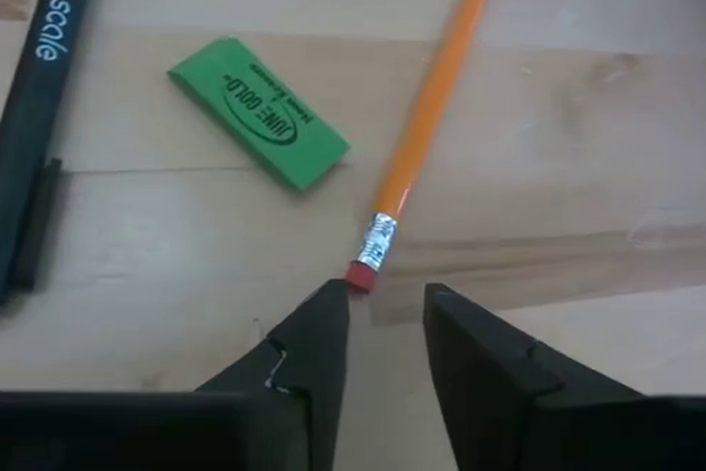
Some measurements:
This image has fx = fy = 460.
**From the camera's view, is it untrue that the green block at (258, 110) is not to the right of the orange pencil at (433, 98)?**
no

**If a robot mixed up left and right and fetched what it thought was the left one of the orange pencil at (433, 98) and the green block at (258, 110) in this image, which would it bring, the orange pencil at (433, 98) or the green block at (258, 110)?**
the orange pencil

